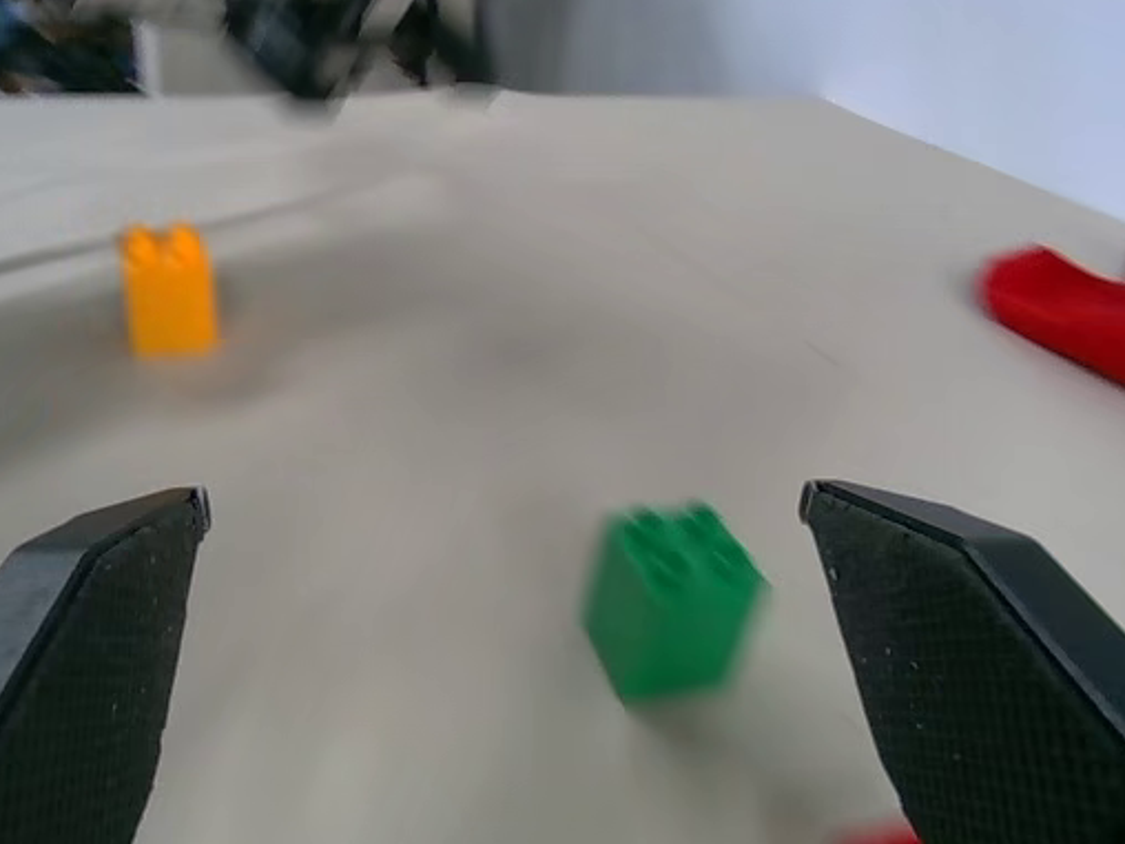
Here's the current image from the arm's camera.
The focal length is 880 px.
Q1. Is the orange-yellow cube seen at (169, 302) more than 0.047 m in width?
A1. No.

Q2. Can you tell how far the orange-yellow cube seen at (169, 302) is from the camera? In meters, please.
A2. 0.31 m.

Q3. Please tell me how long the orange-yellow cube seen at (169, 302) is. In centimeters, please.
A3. 4 cm.

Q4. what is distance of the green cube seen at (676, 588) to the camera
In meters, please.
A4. 0.20 m.

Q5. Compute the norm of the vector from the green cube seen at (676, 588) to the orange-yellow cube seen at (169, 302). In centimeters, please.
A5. 21 cm.

